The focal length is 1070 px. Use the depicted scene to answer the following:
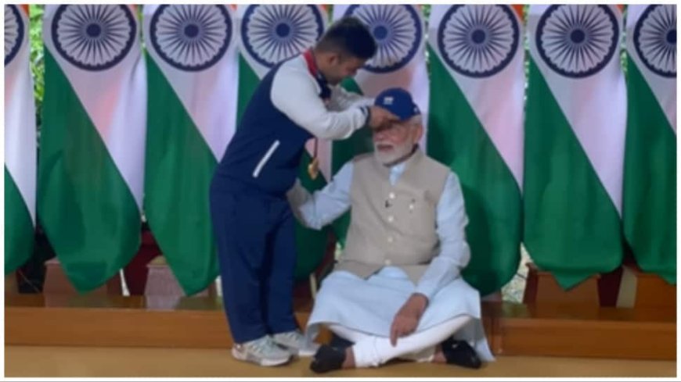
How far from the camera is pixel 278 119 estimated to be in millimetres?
3062

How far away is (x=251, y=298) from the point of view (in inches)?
122

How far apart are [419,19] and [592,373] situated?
3.93ft

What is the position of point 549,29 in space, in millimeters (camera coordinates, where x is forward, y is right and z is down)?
(3312, 650, -503)

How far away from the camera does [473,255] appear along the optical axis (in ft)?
11.3

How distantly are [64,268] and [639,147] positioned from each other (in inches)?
74.4

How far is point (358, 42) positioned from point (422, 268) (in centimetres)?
70

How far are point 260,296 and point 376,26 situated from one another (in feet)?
3.01

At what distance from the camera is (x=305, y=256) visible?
3.50m

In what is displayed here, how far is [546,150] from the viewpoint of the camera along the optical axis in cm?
339

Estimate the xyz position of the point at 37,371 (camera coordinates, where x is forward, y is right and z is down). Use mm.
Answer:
(3072, -871, 521)

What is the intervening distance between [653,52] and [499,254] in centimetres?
80

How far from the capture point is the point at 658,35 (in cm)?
332

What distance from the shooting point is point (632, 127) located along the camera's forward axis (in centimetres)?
337

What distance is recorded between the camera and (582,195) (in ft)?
11.2

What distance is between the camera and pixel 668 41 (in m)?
3.33

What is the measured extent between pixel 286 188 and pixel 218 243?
0.85 feet

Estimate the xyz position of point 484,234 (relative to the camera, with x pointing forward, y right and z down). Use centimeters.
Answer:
(343, 46, 14)
